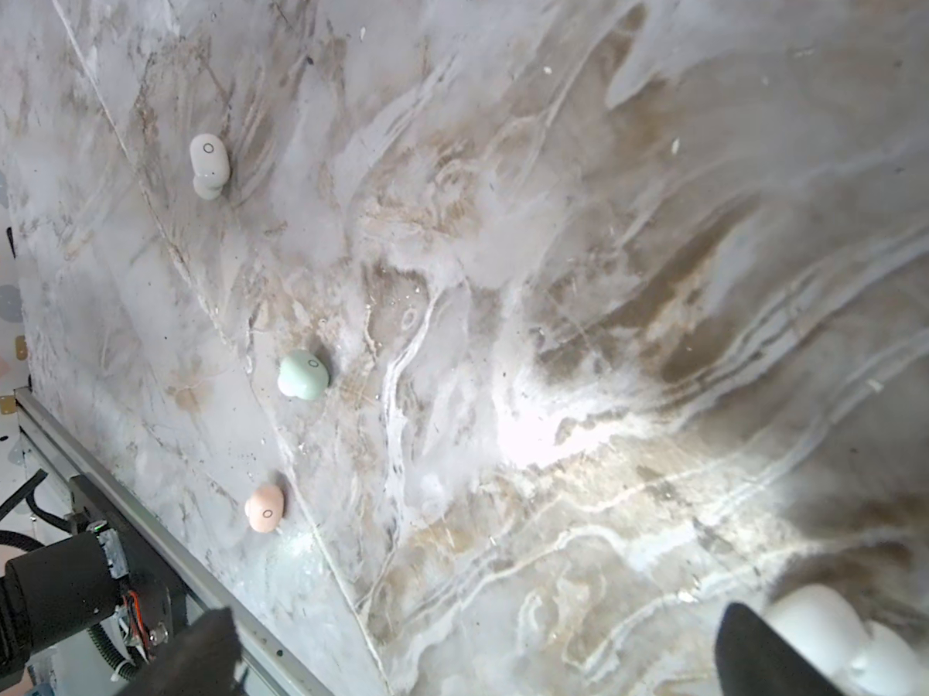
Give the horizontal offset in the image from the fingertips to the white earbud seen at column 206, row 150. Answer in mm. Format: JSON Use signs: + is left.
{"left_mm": 117}
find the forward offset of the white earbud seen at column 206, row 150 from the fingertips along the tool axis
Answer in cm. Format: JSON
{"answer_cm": 18.0}
